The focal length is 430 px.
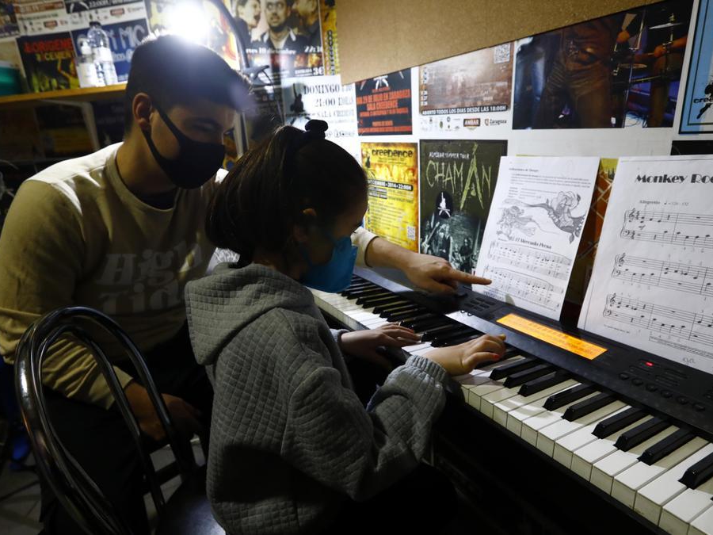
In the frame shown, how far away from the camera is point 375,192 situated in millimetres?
1690

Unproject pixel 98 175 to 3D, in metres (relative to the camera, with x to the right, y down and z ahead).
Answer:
(-0.70, -0.25, 1.18)

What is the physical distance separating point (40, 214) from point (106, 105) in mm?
1360

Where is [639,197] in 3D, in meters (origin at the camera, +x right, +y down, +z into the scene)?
(0.55, -0.14, 0.82)

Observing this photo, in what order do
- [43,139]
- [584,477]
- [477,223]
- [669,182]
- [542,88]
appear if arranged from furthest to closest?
1. [43,139]
2. [477,223]
3. [542,88]
4. [669,182]
5. [584,477]

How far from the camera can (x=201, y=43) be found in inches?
76.1

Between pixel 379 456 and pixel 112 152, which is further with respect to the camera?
pixel 112 152

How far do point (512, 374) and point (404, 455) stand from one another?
27 centimetres

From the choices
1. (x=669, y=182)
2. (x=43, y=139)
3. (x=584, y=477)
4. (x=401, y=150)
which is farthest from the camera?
(x=43, y=139)

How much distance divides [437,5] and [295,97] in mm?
819

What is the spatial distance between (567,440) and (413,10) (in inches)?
49.1

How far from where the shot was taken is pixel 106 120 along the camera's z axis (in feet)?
7.04

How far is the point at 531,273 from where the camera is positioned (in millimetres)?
1005

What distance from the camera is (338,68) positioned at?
1.68 m

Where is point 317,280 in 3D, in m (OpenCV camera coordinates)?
(-0.08, 0.03, 0.87)

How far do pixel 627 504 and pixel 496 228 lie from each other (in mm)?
686

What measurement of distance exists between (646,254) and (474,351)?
37cm

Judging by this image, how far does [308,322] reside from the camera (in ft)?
2.18

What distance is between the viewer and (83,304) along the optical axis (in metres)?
1.21

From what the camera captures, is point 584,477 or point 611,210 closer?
point 584,477

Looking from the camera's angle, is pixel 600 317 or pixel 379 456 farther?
pixel 600 317

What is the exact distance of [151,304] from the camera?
4.23 feet

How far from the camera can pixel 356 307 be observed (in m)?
1.23
